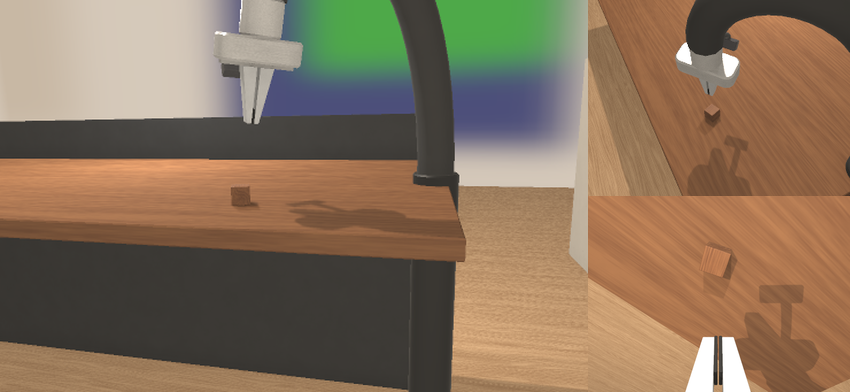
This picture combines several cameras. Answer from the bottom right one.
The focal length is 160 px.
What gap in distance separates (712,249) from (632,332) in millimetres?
1362

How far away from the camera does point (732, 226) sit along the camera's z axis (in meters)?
0.19

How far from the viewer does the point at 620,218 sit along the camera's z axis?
0.20m

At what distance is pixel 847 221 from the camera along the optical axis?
0.18m

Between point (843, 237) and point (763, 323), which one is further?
point (763, 323)

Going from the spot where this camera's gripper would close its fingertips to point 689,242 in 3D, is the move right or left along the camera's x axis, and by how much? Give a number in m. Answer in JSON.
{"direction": "left", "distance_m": 0.039}

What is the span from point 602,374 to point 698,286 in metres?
1.99

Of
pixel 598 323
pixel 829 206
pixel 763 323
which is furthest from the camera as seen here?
pixel 598 323

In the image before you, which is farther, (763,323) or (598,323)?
(598,323)

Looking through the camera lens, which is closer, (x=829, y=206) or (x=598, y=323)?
(x=829, y=206)

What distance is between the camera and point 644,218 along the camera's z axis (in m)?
0.20

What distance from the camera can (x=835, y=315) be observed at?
0.783ft

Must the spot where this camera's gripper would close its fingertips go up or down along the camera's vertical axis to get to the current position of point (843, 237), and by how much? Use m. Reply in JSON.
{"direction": "up", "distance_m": 0.102}

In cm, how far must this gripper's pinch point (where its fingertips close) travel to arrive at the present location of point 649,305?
19.6

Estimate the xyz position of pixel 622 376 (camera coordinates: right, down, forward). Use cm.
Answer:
(-98.3, 84.2, 158.5)

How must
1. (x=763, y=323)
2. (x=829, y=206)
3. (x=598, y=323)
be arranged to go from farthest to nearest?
(x=598, y=323), (x=763, y=323), (x=829, y=206)

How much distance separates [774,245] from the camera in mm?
200

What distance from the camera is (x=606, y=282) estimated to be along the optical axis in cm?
24.9

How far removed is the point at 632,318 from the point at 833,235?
1335mm

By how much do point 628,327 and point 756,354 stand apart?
1.27 meters

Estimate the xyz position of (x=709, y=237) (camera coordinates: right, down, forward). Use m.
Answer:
(-0.012, -0.074, 0.203)

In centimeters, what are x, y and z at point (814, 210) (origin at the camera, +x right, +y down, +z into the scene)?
(11.0, -9.6, 17.9)

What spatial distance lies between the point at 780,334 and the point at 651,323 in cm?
115.2

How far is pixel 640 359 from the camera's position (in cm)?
143.6

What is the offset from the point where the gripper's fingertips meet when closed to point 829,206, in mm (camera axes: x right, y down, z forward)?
(125, -133, 70)

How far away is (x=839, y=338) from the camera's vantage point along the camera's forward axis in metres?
0.26

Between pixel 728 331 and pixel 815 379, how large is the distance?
206 millimetres
